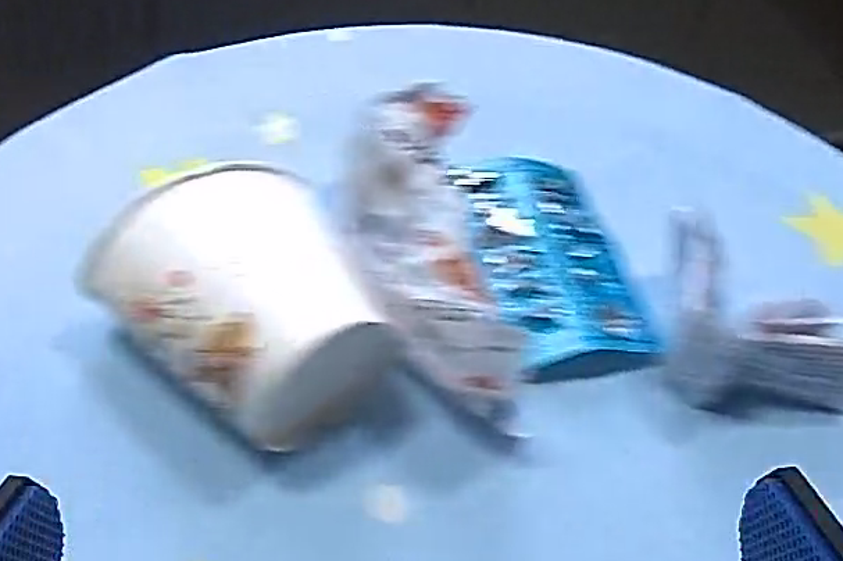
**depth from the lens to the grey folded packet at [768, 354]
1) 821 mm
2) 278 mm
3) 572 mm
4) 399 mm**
2

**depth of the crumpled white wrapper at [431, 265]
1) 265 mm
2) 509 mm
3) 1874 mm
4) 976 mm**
1

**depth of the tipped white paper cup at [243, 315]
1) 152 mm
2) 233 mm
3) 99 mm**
2

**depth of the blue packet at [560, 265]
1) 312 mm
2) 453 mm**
1

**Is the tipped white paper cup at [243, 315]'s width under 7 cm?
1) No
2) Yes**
1

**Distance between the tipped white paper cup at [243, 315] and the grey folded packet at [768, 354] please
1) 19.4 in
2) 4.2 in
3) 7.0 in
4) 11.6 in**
3

